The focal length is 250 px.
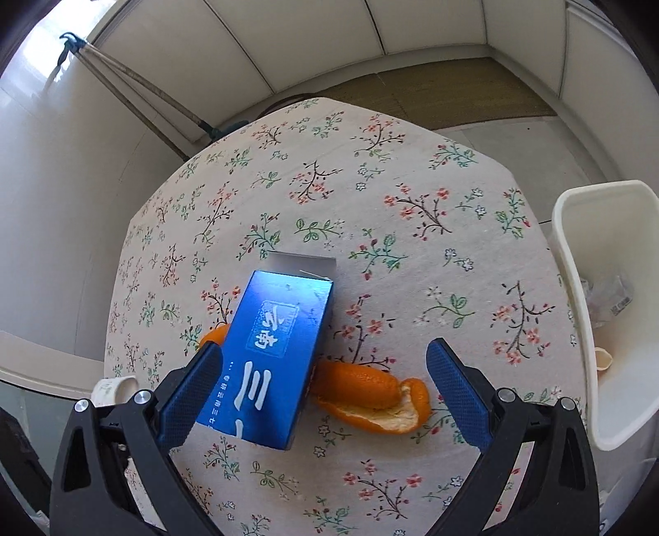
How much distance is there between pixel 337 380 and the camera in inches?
5.74

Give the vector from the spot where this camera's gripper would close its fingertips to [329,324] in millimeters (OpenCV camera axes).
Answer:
(2, 0, 48)

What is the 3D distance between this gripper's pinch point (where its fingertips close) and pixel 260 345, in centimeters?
3.7

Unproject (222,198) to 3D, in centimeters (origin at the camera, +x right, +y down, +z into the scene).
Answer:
(-12.0, -8.8, 27.4)

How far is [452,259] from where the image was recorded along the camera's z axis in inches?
6.41

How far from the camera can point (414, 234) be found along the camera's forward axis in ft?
0.59

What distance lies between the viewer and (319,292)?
15.1cm

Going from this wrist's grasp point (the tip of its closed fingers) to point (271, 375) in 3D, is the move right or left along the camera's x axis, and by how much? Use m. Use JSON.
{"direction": "left", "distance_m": 0.028}

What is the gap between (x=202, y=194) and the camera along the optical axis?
29.2cm

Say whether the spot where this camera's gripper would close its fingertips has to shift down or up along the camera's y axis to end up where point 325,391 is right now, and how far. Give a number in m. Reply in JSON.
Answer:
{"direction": "down", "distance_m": 0.037}

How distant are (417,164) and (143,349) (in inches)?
15.20

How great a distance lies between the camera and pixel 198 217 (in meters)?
0.28

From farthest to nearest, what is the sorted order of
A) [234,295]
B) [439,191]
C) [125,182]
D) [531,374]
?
[125,182], [234,295], [439,191], [531,374]

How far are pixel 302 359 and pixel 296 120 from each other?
0.923 ft

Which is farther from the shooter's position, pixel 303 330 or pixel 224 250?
pixel 224 250

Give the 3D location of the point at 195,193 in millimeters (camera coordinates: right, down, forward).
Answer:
(-172, -106, 299)

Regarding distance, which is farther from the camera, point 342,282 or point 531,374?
point 342,282

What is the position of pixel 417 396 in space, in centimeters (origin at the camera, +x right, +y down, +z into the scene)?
(5.4, 7.2, 12.8)

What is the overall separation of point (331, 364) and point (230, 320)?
0.11 meters

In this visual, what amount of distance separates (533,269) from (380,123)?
0.21m

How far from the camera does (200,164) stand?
32.0cm

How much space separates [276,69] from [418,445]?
0.94 metres

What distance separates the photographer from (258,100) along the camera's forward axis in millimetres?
722

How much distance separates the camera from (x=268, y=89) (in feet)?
2.26

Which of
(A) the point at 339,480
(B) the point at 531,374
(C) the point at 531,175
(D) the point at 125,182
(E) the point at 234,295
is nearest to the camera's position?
(B) the point at 531,374
